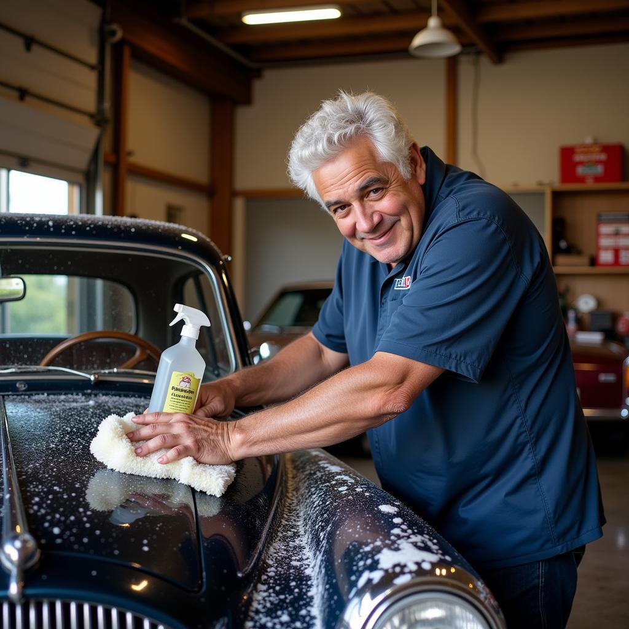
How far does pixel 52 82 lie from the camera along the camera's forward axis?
7.72 m

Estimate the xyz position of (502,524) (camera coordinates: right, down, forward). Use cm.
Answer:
(41, 45, 168)

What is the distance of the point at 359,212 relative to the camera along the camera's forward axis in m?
1.76

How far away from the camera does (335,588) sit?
1288mm

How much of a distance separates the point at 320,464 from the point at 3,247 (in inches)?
43.4

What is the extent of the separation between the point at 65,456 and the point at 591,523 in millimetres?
1154

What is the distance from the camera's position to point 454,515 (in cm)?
174

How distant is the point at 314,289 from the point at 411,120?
475 centimetres

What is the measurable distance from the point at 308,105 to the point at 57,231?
9.50 m

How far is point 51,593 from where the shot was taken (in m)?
1.13

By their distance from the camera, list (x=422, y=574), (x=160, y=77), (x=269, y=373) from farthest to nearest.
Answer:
(x=160, y=77) → (x=269, y=373) → (x=422, y=574)

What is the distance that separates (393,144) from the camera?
5.66 feet

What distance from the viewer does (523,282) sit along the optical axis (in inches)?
63.0

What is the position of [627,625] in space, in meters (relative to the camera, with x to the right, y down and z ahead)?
(1.35, 1.34, 3.37)

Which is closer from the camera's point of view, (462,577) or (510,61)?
(462,577)

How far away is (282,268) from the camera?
11609mm

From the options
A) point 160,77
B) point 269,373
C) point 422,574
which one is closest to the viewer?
point 422,574

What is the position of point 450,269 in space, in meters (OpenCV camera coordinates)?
(0.27, -0.09, 1.55)

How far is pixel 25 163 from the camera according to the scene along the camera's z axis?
745 centimetres

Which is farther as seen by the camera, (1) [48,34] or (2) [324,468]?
(1) [48,34]

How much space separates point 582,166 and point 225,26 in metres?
4.91

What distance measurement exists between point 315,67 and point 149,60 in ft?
8.74

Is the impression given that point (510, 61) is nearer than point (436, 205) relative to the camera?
No
